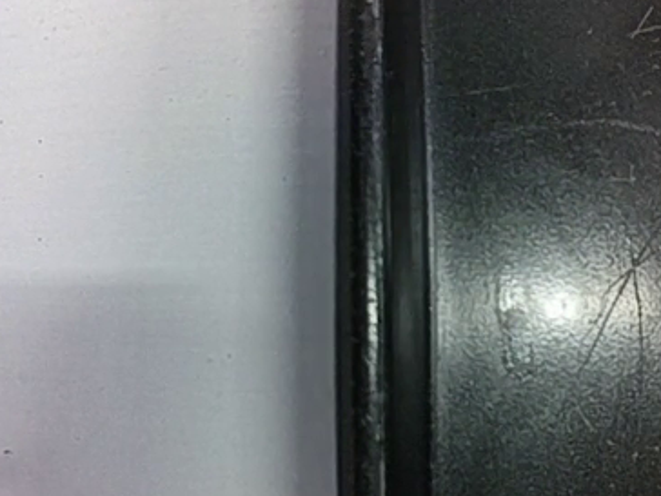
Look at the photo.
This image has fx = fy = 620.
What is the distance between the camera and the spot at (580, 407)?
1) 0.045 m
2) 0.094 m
2
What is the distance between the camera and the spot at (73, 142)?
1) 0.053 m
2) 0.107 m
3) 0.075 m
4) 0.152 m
2
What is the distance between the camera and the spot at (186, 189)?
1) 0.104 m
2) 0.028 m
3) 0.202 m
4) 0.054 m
1
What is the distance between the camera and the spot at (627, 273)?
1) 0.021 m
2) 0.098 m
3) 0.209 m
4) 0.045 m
2
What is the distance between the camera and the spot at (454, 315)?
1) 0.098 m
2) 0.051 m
1
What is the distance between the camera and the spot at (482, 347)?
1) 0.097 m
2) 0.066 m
1
